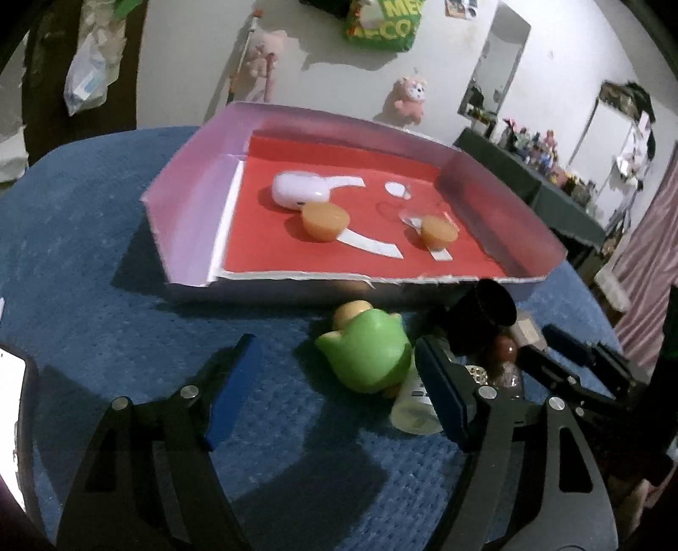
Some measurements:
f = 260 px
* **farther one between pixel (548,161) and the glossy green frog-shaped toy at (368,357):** Pixel (548,161)
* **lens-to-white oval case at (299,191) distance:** 21.0cm
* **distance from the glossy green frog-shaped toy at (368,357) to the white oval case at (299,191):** 15.1cm
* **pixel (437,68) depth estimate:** 100.5cm
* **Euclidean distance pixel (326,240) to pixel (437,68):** 143.1cm
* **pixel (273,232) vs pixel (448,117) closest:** Pixel (273,232)
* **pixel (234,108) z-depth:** 23.5cm
